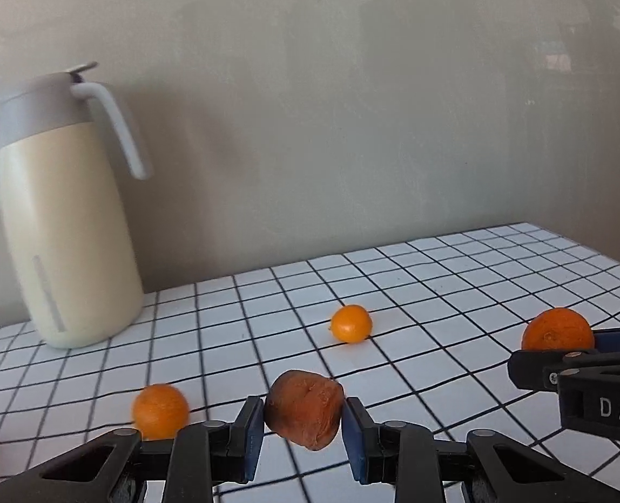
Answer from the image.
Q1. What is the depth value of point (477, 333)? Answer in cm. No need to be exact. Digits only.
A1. 32

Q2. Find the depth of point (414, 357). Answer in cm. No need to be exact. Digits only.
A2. 30

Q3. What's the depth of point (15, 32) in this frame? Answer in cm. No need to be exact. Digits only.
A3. 35

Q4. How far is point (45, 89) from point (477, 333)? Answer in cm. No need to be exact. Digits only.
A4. 44

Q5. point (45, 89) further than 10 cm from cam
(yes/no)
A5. Yes.

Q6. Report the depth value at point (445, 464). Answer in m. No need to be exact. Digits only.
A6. 0.08

